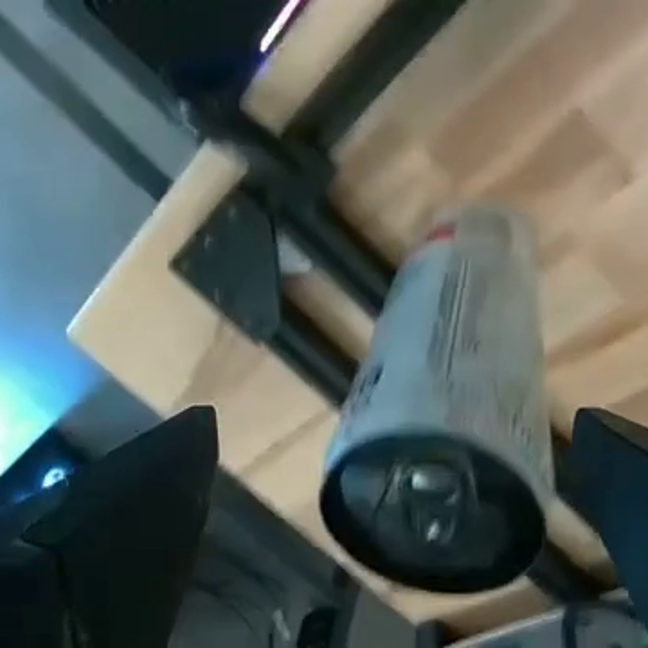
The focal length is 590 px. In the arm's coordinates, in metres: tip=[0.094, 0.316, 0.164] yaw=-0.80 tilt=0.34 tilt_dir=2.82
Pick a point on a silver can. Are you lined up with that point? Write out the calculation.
Silver can: at (458, 396)
Going straight down, the gripper lands at: (473, 232)
Offset right in the picture ≈ 0.008 m, after correcting for the viewing angle (in raw pixels, the point is left of the landing spot)
Offset up in the picture ≈ -0.012 m
Picture right, in the arm's axes = (cos(yaw), sin(yaw)) = (cos(-0.80), sin(-0.80)) = (0.697, -0.717)
Picture up, in the arm's axes = (-sin(yaw), cos(yaw)) = (0.717, 0.697)
Move = offset right × picture right + offset up × picture up = 0.008 × (0.697, -0.717) + (-0.012) × (0.717, 0.697) = (-0.003, -0.014) m
Goal = tip + move = (0.094, 0.316) + (-0.003, -0.014) = (0.091, 0.302) m
Distance to move = √((-0.003)² + (-0.014)²) = 0.014 m
Lined up (within 0.02 m)? 0.014 < 0.02, so yes
